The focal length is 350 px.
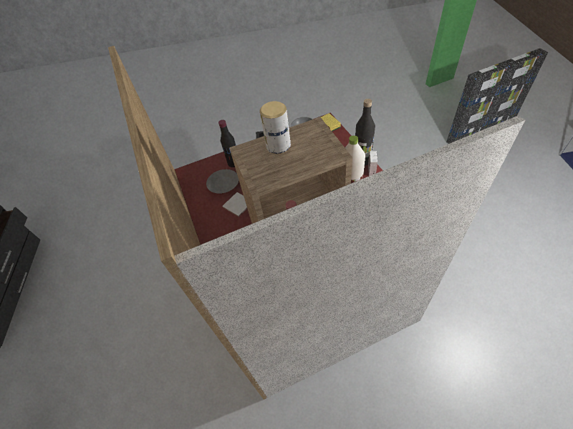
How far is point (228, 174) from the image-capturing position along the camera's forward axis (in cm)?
157.7

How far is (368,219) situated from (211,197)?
0.849 m

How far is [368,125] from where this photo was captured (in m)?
1.384

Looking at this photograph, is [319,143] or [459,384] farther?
[459,384]

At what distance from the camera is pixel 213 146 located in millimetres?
2761

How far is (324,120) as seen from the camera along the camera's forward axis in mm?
1714

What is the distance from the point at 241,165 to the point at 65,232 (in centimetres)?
199.3

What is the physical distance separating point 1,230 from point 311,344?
6.536 ft

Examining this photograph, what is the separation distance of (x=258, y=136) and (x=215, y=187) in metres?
0.288

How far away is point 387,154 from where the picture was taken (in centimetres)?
252.0

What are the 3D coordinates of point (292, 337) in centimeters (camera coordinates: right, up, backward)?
(2.1, -41.5, -119.9)

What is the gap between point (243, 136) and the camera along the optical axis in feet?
9.171

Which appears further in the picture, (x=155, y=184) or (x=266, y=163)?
(x=266, y=163)

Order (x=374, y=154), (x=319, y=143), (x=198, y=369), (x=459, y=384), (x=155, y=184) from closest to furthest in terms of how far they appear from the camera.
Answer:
(x=155, y=184), (x=319, y=143), (x=374, y=154), (x=459, y=384), (x=198, y=369)

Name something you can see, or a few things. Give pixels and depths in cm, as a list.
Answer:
- plate [222, 181]: 156.3 cm
- sponge [331, 121]: 170.2 cm
- tile [236, 204]: 146.6 cm
- box [372, 163]: 144.4 cm

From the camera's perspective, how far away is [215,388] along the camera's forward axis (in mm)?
1675

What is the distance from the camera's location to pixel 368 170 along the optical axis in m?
1.522

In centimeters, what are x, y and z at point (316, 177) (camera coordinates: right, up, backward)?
(9.9, 12.3, -118.8)
